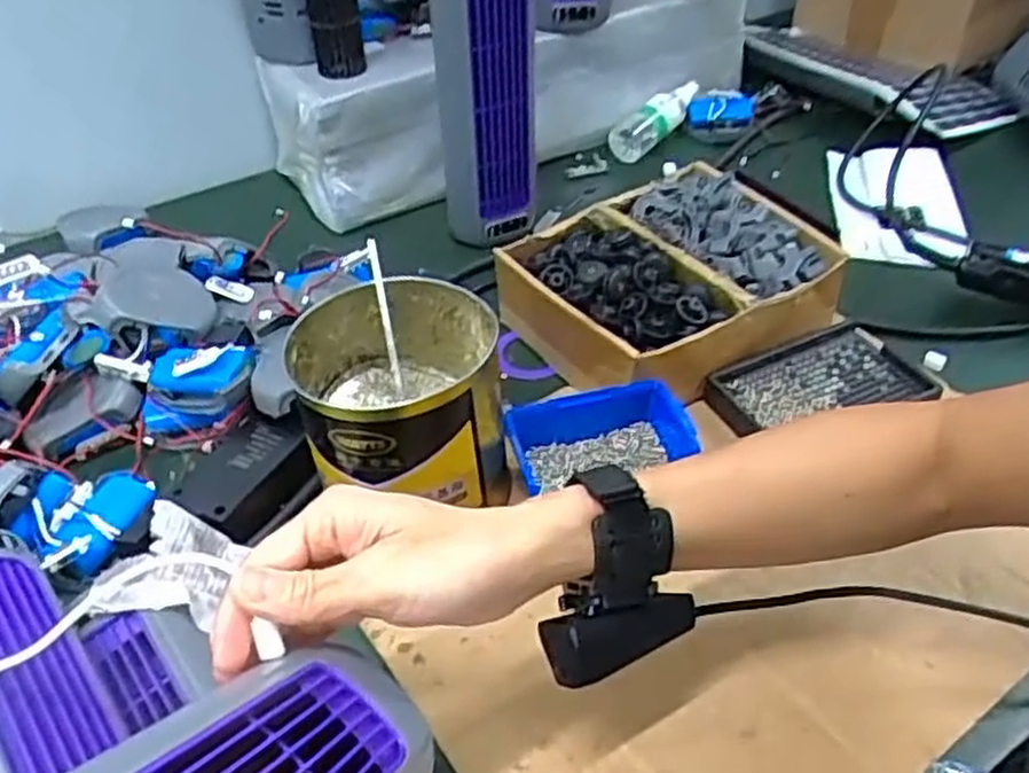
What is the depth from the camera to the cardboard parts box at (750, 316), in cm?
65.9
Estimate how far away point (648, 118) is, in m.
0.943
